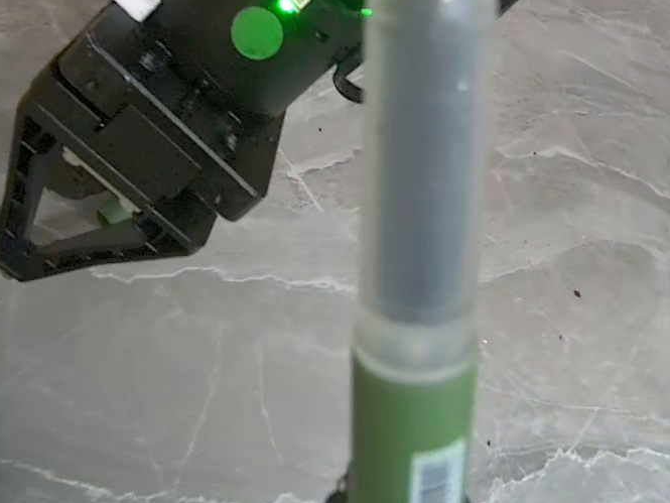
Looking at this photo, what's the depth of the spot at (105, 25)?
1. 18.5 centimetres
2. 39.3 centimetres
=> 1
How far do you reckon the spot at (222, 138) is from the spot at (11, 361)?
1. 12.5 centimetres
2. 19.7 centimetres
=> 1
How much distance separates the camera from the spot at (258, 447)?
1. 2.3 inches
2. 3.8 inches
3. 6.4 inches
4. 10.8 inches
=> 4
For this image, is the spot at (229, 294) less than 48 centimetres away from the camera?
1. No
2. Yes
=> 2
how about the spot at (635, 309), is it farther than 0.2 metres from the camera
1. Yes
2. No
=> 1
